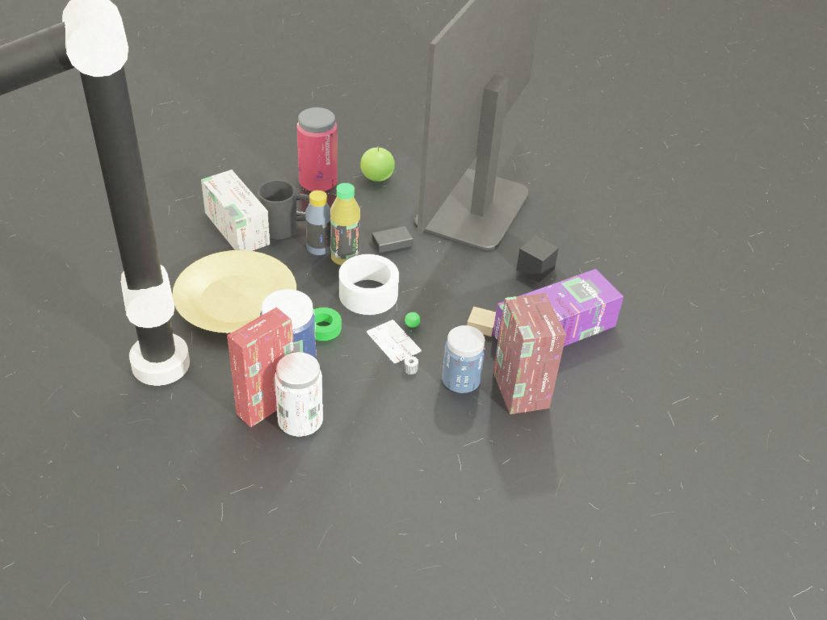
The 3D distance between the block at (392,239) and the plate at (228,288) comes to 0.31 m.
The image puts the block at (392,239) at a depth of 1.75 m.
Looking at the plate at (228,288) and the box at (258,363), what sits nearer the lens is the box.
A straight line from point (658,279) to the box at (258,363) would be 0.77 m long.
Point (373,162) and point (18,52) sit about 0.84 m from each other.
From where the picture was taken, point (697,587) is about 1.29 m away.
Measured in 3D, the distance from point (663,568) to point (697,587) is 0.05 m.
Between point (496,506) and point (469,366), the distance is 0.22 m.
